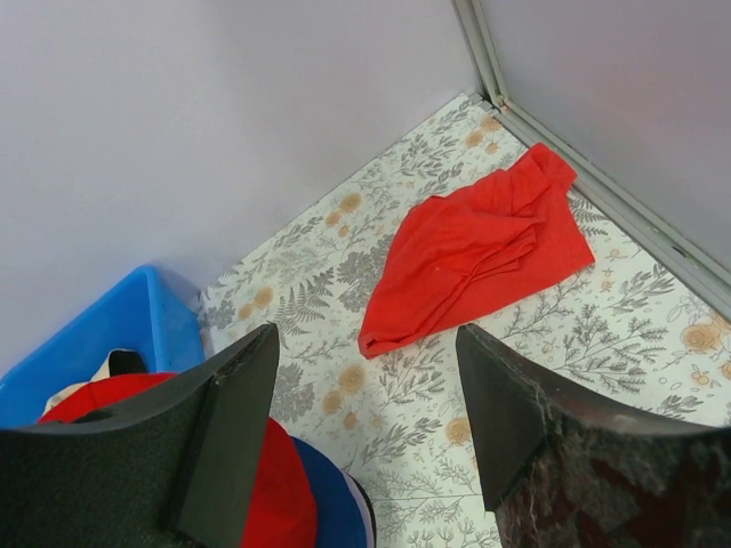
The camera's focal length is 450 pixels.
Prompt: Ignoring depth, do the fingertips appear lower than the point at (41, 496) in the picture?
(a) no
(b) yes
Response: a

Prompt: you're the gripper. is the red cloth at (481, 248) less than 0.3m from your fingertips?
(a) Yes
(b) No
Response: b

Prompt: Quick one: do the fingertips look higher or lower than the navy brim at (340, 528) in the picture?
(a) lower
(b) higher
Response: b

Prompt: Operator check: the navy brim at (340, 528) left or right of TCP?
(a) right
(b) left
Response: b

